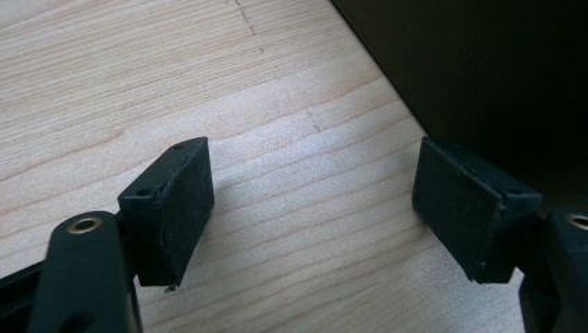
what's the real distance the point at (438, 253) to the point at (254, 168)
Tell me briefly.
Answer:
Approximately 6.8 centimeters.
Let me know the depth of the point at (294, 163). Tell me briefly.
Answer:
About 11.0 centimeters from the camera.
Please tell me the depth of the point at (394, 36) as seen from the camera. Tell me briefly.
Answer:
The point at (394, 36) sits about 11.1 centimeters away.
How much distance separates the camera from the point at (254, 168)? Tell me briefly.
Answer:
The depth is 10.9 centimeters.
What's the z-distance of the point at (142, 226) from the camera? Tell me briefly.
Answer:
Somewhere near 6.5 centimeters.
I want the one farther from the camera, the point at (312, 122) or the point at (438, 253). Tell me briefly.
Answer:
I'd go with the point at (312, 122).
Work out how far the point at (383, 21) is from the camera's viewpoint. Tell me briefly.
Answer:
I'd estimate 11.3 centimeters.
